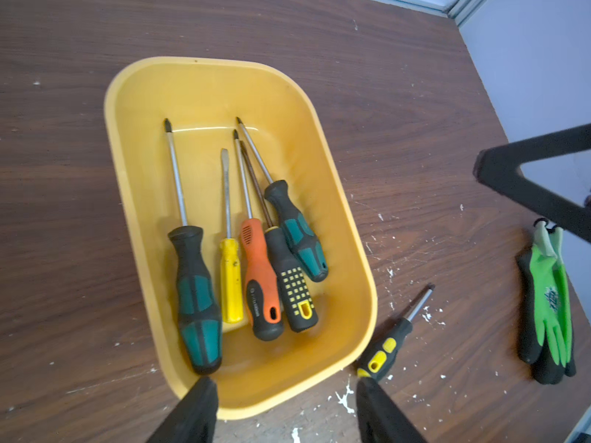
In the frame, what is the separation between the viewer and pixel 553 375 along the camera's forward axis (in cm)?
35.6

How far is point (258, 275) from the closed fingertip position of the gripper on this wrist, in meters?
0.121

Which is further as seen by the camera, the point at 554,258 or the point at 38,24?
the point at 554,258

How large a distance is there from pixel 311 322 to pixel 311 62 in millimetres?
330

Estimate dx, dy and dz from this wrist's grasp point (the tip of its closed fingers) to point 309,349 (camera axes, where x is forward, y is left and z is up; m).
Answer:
(0.115, -0.016, -0.046)

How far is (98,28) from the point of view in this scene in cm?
24.9

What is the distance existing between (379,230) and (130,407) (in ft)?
0.986

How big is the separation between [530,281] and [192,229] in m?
0.501

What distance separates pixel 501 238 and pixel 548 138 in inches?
15.15

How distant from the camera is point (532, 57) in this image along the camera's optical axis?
0.524 meters

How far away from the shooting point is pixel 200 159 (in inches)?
9.71

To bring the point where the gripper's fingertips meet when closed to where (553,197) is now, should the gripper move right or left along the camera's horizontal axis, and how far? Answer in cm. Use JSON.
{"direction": "right", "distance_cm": 12.2}

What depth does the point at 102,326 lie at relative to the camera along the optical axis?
0.178 m

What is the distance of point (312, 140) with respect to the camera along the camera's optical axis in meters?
0.241

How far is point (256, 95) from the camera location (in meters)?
0.253

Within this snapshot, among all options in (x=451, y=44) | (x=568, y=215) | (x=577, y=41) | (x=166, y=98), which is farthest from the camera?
(x=451, y=44)

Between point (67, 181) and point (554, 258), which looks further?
point (554, 258)

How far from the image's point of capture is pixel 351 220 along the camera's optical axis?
0.221 m

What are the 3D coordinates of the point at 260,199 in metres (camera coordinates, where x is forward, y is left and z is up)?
(0.255, 0.036, 0.020)

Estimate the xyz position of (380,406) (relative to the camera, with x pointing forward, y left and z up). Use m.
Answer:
(0.073, -0.025, -0.052)

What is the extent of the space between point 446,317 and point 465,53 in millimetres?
559

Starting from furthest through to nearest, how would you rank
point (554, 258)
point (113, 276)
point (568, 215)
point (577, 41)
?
point (577, 41)
point (554, 258)
point (113, 276)
point (568, 215)

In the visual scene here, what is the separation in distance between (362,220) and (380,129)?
0.151 meters

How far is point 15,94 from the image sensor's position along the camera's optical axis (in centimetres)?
20.2

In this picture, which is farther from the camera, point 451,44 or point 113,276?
point 451,44

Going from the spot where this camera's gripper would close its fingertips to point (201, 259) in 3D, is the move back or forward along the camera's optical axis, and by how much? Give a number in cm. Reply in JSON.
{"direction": "forward", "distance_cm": 10.7}

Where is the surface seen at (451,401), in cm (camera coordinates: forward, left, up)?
(29.1, -18.5, -20.0)
